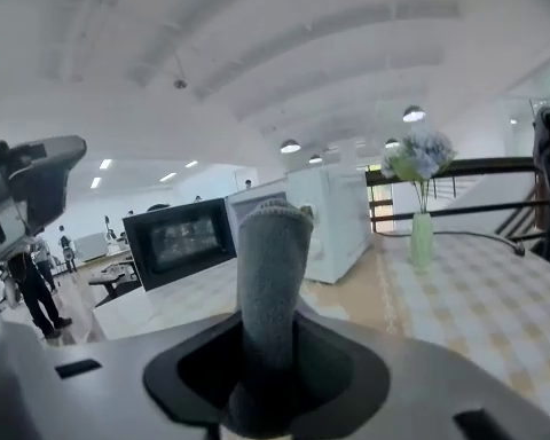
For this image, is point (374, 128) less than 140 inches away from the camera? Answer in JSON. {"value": false}
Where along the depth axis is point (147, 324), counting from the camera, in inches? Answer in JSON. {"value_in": 11.4}
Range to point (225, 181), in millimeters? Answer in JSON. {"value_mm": 6769}
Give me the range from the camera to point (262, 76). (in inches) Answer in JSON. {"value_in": 128.0}
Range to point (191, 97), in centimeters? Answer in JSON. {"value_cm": 344.7}
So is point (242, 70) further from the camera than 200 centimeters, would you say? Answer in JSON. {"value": true}
